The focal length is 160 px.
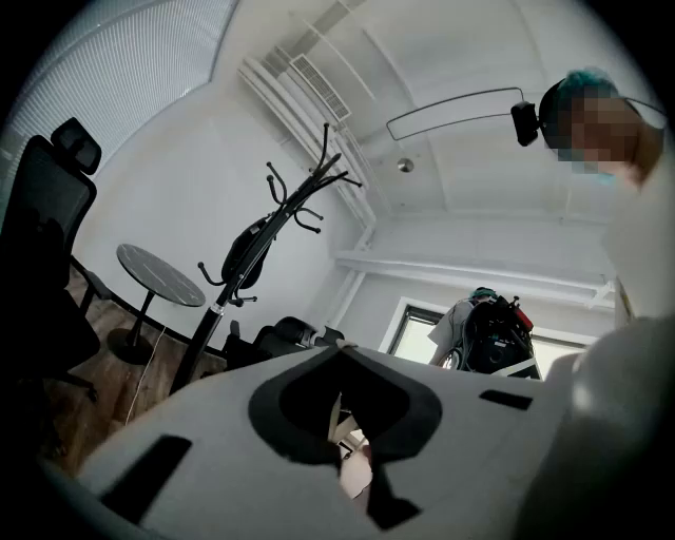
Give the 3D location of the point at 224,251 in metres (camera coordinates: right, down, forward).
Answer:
(-1.210, -0.187, 1.479)

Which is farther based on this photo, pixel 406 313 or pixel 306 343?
pixel 406 313

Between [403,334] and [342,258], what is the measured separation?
4.586ft

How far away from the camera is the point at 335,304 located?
2.282 m

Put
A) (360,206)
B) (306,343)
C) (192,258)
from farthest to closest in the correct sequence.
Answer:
(360,206), (192,258), (306,343)

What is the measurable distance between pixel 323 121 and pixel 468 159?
1797 millimetres

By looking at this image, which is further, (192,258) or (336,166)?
(336,166)

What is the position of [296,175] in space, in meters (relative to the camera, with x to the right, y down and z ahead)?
(-0.571, -1.305, 1.995)

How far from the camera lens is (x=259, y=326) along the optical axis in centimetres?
179.0

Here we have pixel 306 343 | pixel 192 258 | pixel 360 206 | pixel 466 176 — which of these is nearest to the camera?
pixel 306 343

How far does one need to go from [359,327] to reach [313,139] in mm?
2513

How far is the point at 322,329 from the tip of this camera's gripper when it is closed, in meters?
2.056

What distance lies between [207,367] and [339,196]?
2959 millimetres

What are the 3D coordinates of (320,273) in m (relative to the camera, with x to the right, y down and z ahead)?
(-0.270, 0.070, 2.384)

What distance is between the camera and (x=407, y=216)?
254.6cm

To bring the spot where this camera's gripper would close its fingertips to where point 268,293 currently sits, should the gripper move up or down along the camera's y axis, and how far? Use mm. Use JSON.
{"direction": "down", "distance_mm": 251}

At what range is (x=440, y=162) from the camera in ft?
5.334

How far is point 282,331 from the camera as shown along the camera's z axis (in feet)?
3.242

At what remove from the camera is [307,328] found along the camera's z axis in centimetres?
107.3

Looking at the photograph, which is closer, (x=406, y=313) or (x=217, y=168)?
(x=217, y=168)

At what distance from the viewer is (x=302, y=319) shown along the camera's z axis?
7.221 ft

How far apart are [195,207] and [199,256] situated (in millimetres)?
512

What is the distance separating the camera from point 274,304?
1.917m

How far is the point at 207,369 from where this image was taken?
1222mm

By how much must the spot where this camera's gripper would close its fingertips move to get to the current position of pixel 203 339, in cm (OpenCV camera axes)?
(-40.2, 15.2, 25.0)

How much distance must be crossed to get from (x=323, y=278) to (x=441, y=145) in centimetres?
243.0

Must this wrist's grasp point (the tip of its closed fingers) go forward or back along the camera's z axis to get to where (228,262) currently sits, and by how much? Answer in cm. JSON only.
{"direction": "forward", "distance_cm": 31.6}
